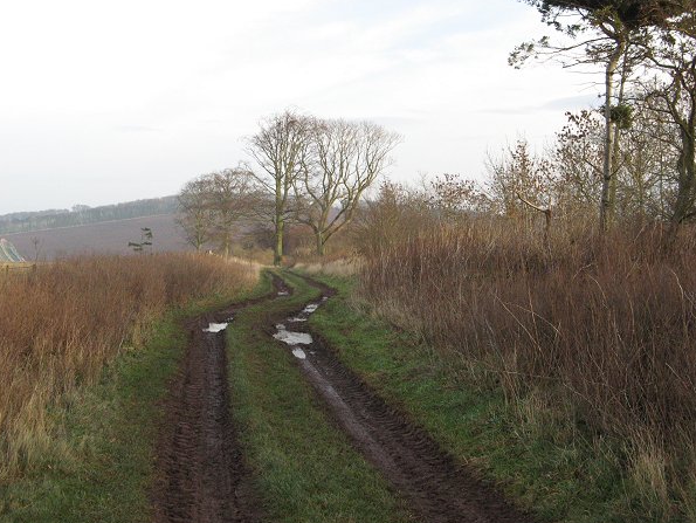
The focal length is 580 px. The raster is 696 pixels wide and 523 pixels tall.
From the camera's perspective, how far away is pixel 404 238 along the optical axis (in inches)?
1030

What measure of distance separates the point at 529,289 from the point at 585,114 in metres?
8.39

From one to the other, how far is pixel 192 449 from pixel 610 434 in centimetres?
442

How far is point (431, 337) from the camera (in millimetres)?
10795

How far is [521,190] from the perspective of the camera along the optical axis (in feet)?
49.2

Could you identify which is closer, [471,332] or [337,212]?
[471,332]

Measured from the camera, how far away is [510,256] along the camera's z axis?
38.5 feet

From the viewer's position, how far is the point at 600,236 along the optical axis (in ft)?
32.2

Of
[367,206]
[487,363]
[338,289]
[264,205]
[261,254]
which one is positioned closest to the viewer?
[487,363]

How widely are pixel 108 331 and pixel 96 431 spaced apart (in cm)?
383

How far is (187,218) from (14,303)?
150 ft

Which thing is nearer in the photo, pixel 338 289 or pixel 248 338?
pixel 248 338

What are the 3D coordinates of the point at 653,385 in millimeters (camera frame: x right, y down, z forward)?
(2793, 1134, 5322)

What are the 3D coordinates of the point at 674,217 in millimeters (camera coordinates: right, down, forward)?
(5726, -781, 10173)

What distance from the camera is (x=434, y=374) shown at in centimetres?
899

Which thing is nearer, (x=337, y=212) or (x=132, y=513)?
(x=132, y=513)

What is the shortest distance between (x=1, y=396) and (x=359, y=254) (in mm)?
26336

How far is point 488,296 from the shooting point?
9.19 metres

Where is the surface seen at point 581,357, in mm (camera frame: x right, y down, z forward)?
(2516, 1031, 6250)

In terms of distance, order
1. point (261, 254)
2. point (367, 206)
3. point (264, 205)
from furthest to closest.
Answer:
1. point (261, 254)
2. point (264, 205)
3. point (367, 206)

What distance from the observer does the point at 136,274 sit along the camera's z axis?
1685 centimetres

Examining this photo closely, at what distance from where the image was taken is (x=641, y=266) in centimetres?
778

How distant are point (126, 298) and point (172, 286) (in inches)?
237
